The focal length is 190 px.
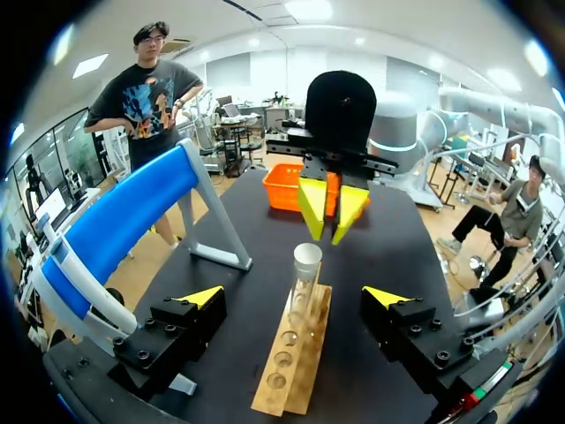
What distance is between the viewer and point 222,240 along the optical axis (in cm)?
45.3

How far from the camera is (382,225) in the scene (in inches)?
19.54

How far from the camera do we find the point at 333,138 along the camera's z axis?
17.1 cm

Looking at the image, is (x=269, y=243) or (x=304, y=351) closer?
(x=304, y=351)

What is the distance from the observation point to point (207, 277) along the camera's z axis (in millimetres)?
365

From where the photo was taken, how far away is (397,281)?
1.155 feet

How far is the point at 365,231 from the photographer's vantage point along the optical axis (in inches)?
18.78

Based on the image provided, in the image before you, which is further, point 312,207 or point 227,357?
point 227,357

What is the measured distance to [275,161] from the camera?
2875 millimetres

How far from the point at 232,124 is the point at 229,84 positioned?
3.971 metres

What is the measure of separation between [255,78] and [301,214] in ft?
17.972

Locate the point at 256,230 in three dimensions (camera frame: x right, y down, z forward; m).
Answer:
(-0.091, 0.026, 0.481)

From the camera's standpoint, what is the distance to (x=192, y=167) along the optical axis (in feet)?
0.820

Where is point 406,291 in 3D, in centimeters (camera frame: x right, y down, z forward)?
(24.8, 15.0, 32.9)

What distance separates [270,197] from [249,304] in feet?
1.000

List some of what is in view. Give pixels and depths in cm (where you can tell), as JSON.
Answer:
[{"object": "tube", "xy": [305, 283]}, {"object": "rack", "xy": [295, 362], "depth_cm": 17.6}, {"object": "blue pipette", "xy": [124, 220]}]

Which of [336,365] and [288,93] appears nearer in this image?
[336,365]

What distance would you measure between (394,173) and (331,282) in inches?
10.18
